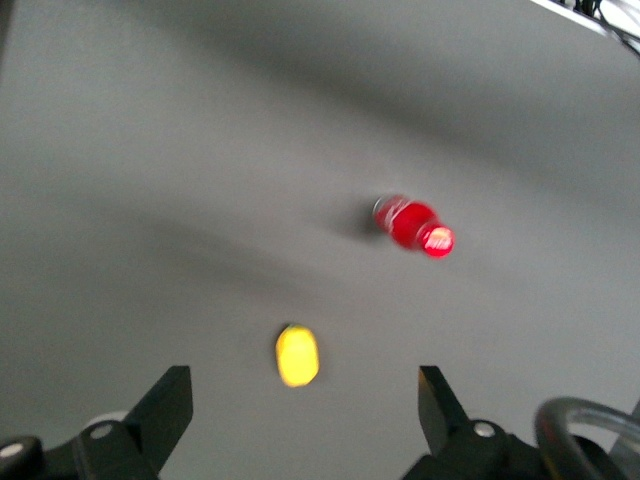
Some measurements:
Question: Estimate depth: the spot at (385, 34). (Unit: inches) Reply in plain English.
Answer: The distance between the lens and the spot at (385, 34) is 18.1 in.

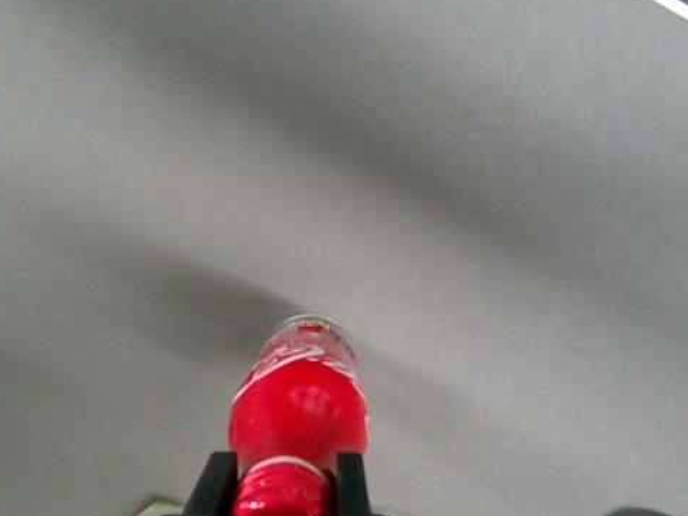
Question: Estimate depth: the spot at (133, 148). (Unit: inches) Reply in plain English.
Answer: The distance between the lens and the spot at (133, 148) is 15.5 in.

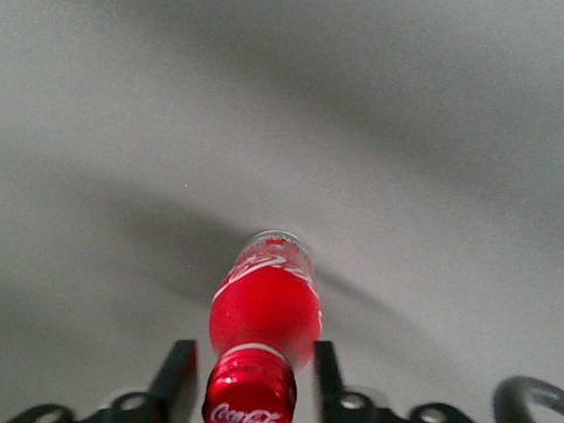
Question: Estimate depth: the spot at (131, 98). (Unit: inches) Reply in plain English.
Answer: The distance between the lens and the spot at (131, 98) is 11.6 in.

